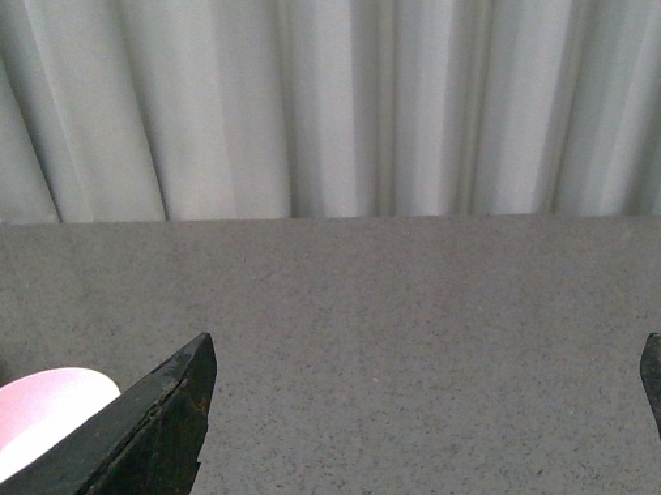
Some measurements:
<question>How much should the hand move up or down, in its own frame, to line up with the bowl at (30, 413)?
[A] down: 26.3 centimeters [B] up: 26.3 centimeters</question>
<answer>A</answer>
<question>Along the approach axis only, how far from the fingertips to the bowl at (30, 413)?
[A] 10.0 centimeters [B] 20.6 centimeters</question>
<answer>B</answer>
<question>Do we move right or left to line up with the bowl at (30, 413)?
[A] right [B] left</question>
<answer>B</answer>
